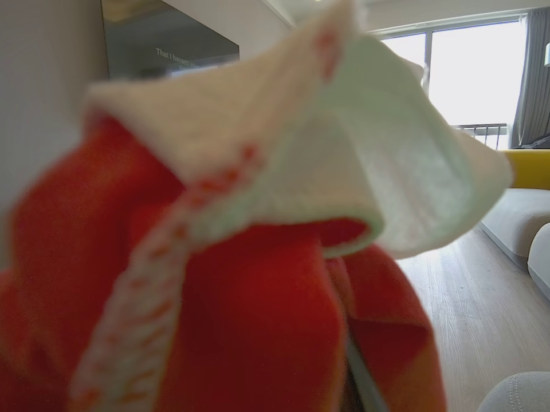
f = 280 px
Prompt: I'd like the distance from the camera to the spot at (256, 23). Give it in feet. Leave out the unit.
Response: 8.7

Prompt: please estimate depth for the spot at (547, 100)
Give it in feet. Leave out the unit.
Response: 8.3

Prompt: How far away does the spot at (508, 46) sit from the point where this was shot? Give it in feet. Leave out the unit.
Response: 8.8

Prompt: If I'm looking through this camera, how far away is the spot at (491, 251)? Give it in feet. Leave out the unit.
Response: 5.6

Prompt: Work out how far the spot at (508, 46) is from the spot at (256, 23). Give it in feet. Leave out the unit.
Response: 8.3

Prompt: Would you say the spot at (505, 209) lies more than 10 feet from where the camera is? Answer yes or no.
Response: no

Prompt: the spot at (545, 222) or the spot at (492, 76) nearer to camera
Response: spot at (545, 222)

